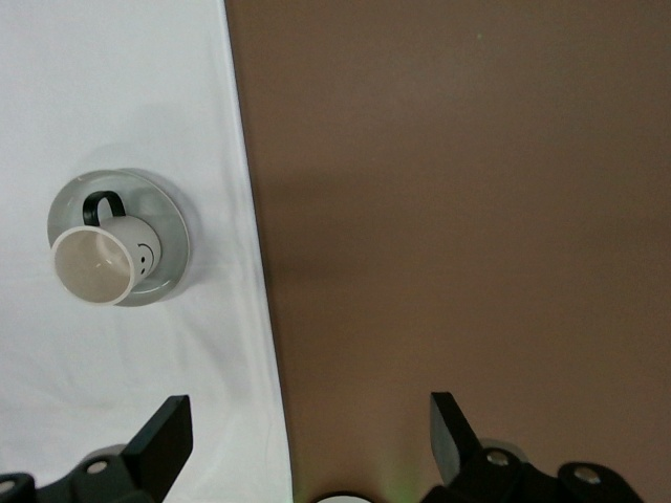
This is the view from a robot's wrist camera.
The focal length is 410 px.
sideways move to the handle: Left by 0.261 m.
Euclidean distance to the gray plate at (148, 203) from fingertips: 0.436 m.
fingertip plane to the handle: 0.293 m.
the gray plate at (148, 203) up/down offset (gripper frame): Up by 0.081 m.
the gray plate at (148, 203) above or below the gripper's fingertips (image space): Above.
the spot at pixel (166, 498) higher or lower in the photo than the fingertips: Lower.
